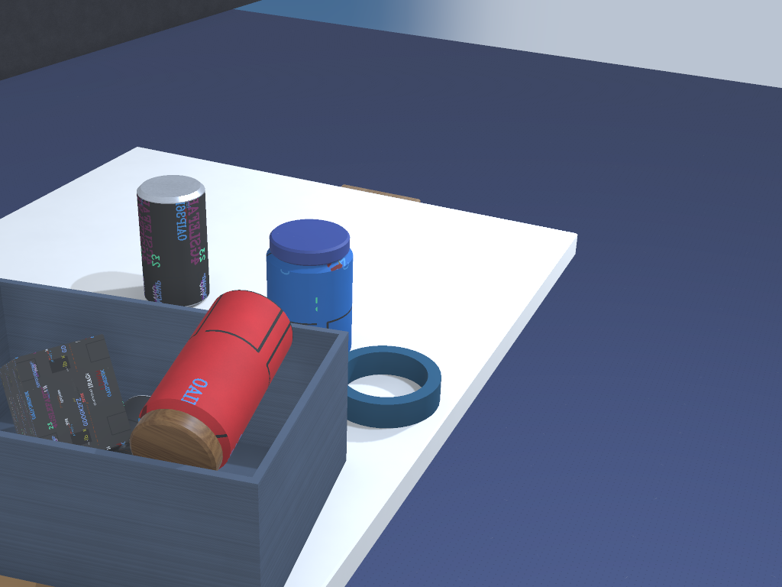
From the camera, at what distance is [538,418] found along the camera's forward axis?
8.247 feet

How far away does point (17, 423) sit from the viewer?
2.901 ft

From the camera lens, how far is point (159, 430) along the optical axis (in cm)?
72.5

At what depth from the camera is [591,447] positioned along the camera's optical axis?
2422 mm

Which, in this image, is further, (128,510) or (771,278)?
(771,278)

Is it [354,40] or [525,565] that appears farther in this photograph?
[354,40]

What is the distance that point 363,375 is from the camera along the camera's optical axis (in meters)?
1.045

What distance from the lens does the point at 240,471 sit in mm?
906

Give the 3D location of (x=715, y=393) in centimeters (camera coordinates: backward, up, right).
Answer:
(-263.0, -23.0, 74.8)

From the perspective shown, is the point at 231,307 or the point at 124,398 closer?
the point at 231,307

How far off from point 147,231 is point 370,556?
1138mm

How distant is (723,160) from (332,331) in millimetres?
3384

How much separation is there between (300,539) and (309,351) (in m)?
0.147

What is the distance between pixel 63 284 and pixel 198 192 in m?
0.195

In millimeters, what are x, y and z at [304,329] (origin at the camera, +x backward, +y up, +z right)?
(-876, -27, -67)

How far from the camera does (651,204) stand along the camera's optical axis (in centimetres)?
362.2

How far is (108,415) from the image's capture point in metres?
0.814
